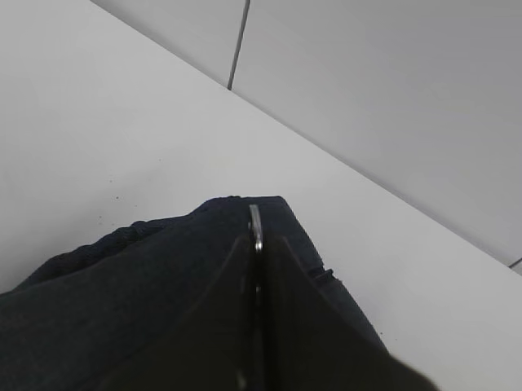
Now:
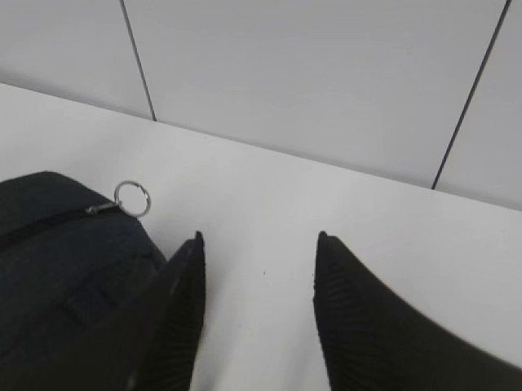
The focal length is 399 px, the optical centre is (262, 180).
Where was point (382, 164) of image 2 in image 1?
[471, 221]
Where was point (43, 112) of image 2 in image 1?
[104, 37]
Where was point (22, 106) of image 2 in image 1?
[81, 21]
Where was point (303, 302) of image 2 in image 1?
hidden
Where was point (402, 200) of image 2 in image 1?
[482, 267]
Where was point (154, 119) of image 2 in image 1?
[229, 87]
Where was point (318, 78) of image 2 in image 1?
[452, 113]
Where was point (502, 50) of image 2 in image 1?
out of view
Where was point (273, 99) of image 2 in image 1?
[383, 116]
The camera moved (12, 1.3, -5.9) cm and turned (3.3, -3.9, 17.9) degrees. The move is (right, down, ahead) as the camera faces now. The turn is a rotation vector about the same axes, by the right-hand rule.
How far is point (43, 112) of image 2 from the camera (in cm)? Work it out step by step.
Same point in image 1: (104, 37)
Lens distortion: small
With the camera's turn undone = (104, 37) rotated by (-3.3, 3.9, -17.9) degrees = (105, 114)
Disparity in x = 105 - 43 = 62 px
Pixels from centre = 105 - 262 = -157 px
Depth = (focal length × move right - pixels from centre × move ahead) / disparity = (399 × 12 - (-157) × (-5.9)) / 62 = (4788 - 926.3) / 62 = 3861.7 / 62 = 62.3 cm
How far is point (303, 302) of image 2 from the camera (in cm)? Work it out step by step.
Same point in image 1: hidden, so can't triangulate
Estimated depth ≈ 39.1 cm
